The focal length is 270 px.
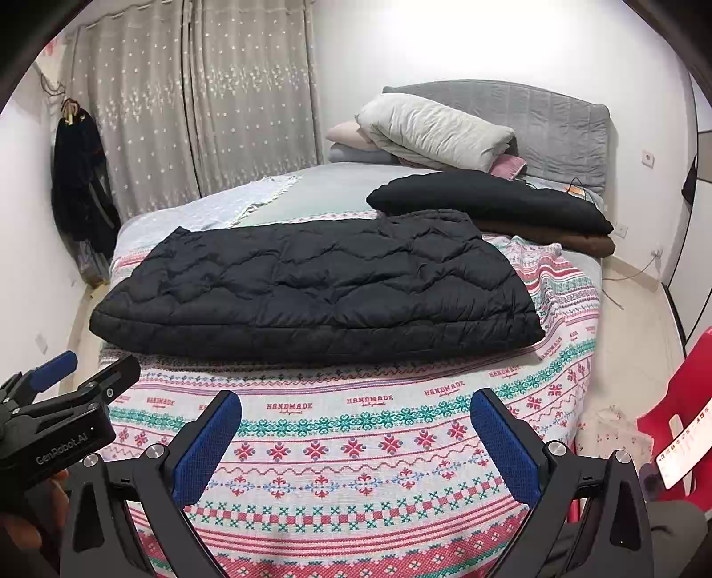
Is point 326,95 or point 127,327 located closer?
point 127,327

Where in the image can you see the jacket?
(320, 290)

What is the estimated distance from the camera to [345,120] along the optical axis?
2401 millimetres

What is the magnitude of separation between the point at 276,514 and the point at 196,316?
0.21 m

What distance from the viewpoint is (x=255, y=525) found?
13.7 cm

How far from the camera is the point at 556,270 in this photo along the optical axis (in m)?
0.40

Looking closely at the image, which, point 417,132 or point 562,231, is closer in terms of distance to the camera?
point 562,231

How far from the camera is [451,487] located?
0.16 metres

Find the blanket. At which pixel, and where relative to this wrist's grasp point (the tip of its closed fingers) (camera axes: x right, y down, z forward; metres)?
[356, 467], offset (-0.001, 0.081, 0.057)

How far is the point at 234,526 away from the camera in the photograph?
0.439 feet

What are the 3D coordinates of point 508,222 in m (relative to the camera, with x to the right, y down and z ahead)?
(0.350, -0.208, 0.538)

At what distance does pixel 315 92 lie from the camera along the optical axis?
2.35 metres

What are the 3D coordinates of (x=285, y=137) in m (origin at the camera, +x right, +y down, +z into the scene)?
(-0.757, -1.861, 2.418)

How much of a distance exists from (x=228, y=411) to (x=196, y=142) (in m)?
2.70

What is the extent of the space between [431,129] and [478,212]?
1.14 meters

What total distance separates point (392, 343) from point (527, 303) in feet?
0.48

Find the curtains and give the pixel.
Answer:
(199, 98)

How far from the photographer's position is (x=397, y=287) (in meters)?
0.26

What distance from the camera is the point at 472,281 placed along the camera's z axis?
25.6cm

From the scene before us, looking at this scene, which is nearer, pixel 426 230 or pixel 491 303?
pixel 491 303
